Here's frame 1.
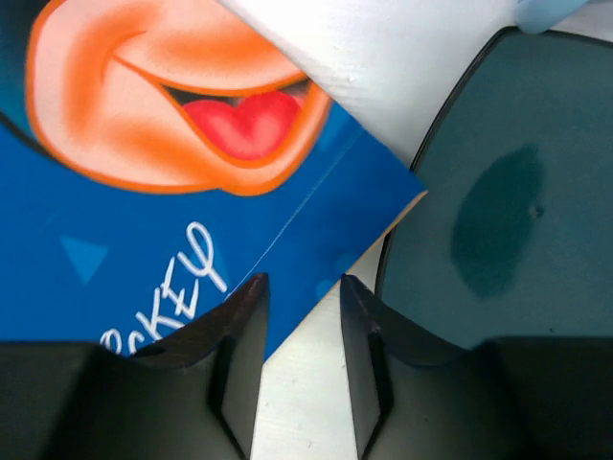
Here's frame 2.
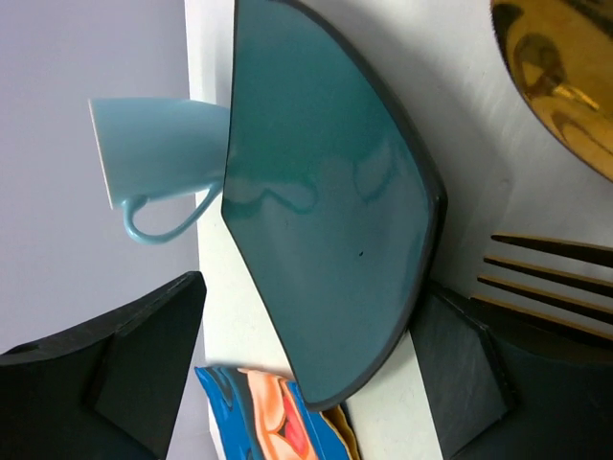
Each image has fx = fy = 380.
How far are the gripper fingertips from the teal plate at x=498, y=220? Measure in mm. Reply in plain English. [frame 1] Approximately 127 millimetres.
